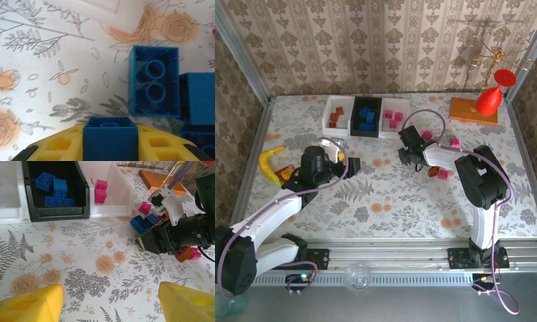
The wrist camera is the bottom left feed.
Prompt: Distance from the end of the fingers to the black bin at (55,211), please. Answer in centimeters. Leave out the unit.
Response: 22.7

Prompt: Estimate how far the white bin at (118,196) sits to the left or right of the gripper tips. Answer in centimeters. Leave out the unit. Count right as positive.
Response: 2.6

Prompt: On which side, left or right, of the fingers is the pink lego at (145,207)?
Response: right

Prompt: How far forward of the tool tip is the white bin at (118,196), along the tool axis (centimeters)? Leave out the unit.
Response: 33.3

